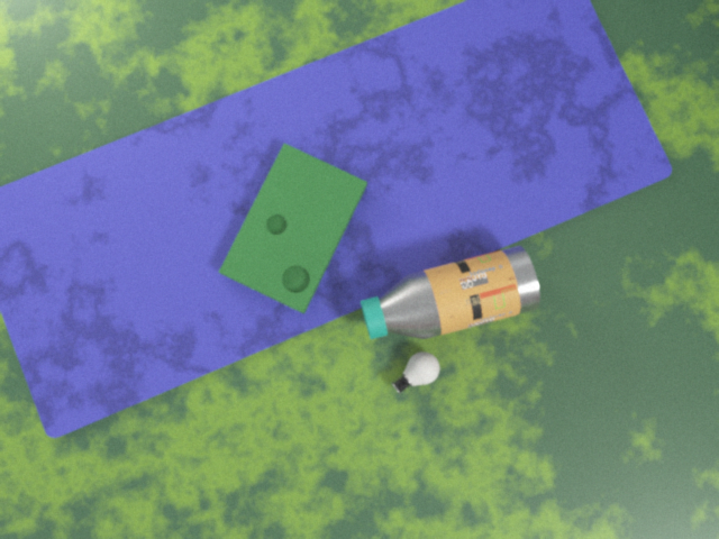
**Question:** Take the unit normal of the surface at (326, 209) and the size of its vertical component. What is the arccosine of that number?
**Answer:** 0 deg

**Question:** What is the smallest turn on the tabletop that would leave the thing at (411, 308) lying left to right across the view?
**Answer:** 15 deg

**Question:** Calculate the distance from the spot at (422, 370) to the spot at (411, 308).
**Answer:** 2 inches

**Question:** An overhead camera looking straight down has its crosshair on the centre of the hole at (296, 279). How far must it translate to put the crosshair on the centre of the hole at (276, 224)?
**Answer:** 2 inches

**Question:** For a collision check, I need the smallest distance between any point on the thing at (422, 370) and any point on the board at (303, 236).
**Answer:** 3 inches

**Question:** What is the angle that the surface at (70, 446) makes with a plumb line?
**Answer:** 90 deg

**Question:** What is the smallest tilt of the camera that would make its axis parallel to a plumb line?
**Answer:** 7 deg

